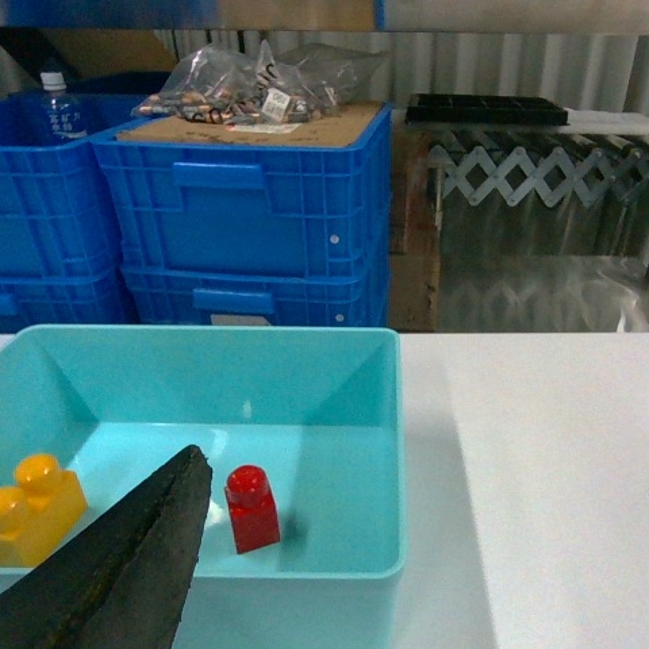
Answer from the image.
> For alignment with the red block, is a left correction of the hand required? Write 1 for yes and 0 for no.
1
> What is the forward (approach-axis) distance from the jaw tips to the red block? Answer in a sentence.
In the pointing direction, the distance still to close between the jaws and the red block is 17.7 centimetres.
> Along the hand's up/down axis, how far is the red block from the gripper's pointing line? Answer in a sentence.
In end-effector coordinates, the vertical delta from the gripper's pointing axis to the red block is 20.9 centimetres down.
